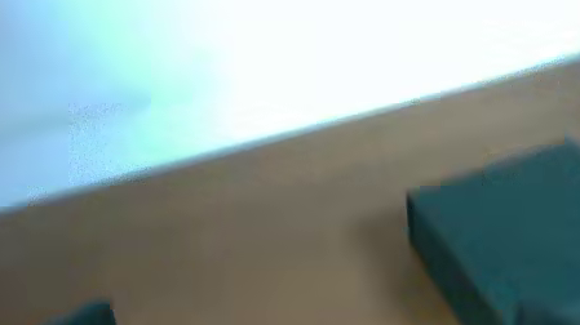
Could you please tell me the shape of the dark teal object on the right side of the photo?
Boxy, with straight edges
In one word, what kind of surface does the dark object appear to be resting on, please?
Table
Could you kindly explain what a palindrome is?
A palindrome is a word or phrase that reads the same forwards and backwards, such as "level".
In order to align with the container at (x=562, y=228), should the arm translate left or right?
Right for the container at (x=562, y=228).
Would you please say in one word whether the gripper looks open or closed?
Open
